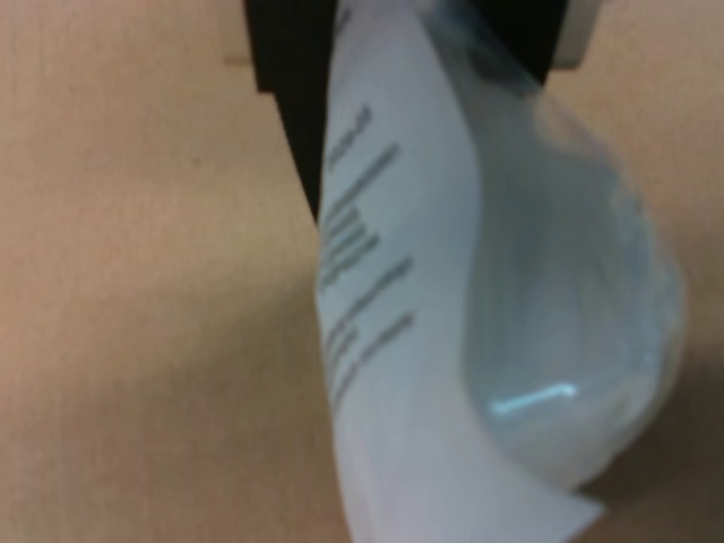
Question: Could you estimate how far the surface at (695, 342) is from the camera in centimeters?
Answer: 11.5 centimetres

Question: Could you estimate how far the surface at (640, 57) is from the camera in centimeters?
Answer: 14.7 centimetres

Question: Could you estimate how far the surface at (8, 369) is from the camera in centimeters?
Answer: 12.0 centimetres

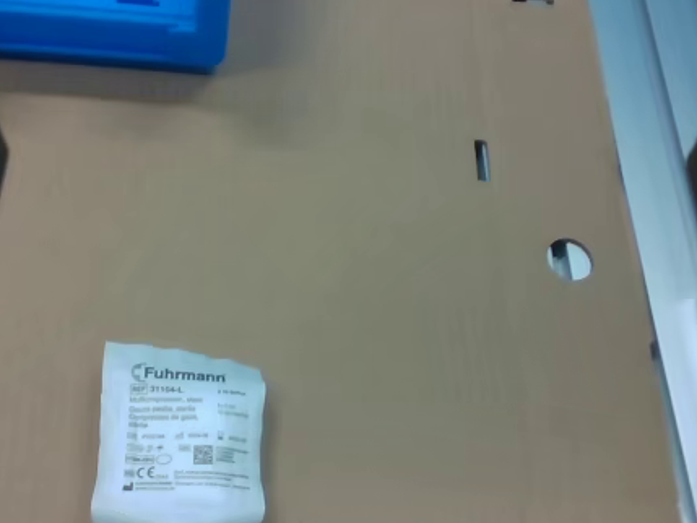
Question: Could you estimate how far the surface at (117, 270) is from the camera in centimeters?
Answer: 48.9 centimetres

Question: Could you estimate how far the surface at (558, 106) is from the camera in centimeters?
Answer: 59.0 centimetres

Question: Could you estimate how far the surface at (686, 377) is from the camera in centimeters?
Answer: 51.8 centimetres

